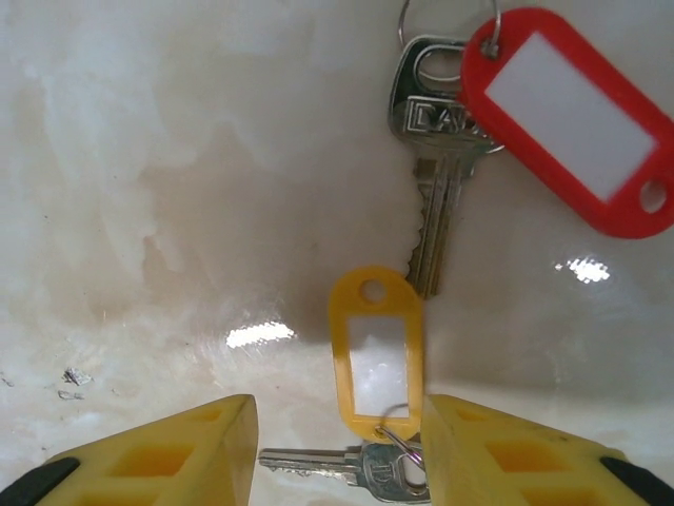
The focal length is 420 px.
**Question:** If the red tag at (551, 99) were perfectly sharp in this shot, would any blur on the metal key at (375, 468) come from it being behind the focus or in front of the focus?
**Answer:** behind the focus

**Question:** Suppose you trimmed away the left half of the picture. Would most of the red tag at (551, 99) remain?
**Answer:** yes

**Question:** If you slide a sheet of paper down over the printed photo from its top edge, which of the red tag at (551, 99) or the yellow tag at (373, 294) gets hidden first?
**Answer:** the red tag

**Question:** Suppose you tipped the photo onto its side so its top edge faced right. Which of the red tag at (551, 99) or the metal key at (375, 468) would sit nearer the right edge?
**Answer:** the red tag

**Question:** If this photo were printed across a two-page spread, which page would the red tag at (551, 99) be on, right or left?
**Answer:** right

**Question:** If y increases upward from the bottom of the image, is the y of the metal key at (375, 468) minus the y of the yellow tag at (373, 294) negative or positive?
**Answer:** negative

